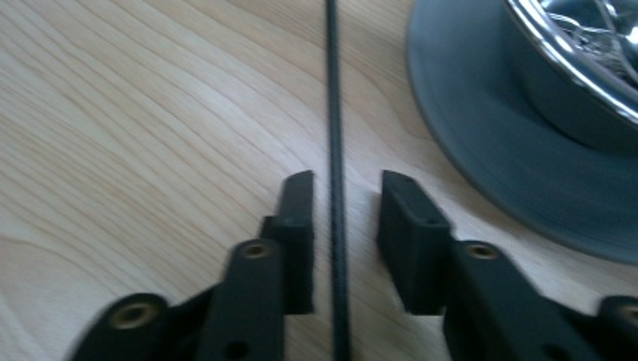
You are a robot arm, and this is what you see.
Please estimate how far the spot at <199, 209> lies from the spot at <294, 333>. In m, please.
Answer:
0.052 m or so.
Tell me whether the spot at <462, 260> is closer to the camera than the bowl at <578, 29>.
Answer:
yes
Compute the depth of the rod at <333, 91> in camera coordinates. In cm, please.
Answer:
It's roughly 12.8 cm from the lens.
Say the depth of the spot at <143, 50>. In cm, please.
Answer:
The spot at <143, 50> sits about 13.9 cm away.
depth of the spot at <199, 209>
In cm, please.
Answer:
11.5 cm or so.
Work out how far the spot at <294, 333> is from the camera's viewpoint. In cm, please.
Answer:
It's roughly 10.1 cm from the lens.
